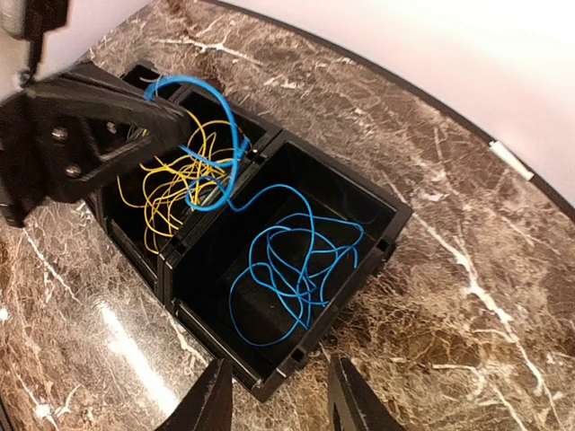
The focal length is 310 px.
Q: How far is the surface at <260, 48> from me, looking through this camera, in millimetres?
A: 407
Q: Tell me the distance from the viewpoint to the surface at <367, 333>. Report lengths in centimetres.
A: 24.5
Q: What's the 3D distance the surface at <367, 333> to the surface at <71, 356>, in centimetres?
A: 33.1
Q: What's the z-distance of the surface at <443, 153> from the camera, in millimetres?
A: 293
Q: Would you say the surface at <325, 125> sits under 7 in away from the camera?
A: Nope.
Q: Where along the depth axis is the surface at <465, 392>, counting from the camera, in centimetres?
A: 20.6
